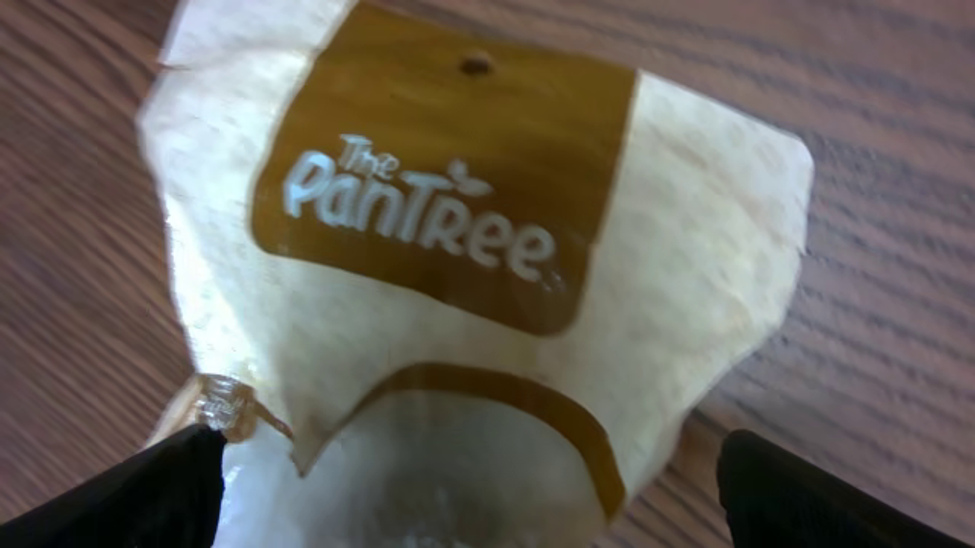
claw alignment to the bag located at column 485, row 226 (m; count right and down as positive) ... [0.000, -0.040]
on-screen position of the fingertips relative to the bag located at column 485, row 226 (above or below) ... below
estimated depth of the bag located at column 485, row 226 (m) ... 0.094
